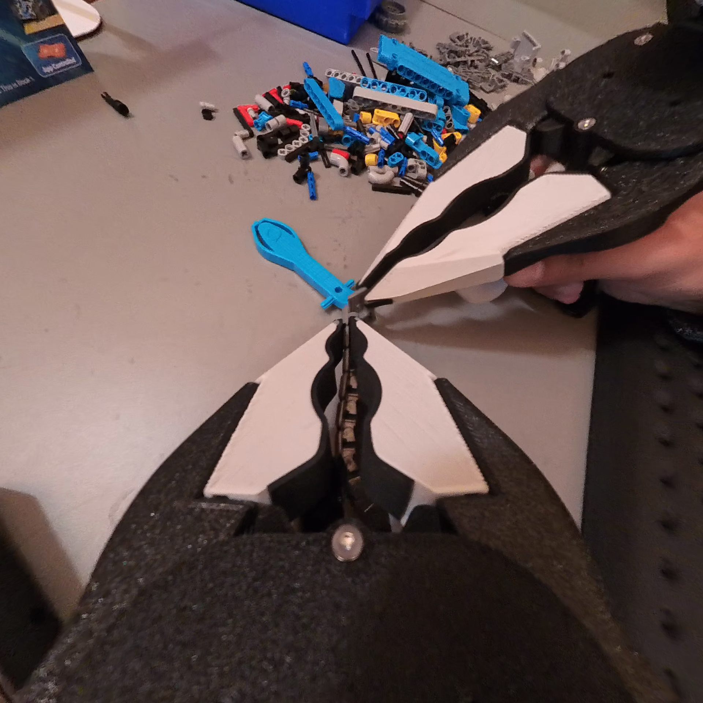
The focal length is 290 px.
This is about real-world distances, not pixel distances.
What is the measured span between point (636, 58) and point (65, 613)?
12.27 inches

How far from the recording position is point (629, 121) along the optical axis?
0.109 metres

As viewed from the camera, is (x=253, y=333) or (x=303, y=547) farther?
(x=253, y=333)

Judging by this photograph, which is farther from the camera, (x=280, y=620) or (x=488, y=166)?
(x=488, y=166)

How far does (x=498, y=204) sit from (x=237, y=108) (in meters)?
0.224

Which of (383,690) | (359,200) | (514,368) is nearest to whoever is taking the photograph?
(383,690)

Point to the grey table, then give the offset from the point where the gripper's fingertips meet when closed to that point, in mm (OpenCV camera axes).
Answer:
[114,266], offset (-138, -35, 19)

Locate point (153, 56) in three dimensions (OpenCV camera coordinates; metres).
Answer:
(-0.167, -0.250, 0.250)

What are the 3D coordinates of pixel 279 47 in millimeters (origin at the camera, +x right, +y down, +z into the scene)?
(-69, -293, 285)

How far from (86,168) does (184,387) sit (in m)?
0.170

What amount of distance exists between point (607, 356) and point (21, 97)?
17.41 inches

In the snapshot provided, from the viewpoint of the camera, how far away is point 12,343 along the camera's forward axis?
14.7 centimetres

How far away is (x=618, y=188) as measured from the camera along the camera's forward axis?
10.7 centimetres

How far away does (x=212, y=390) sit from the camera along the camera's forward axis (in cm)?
15.5

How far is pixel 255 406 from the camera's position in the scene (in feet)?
0.279

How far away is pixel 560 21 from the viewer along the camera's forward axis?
42.6 cm

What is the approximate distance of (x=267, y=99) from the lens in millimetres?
241

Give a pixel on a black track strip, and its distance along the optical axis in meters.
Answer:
(348,410), 0.141 meters

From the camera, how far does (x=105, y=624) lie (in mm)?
45
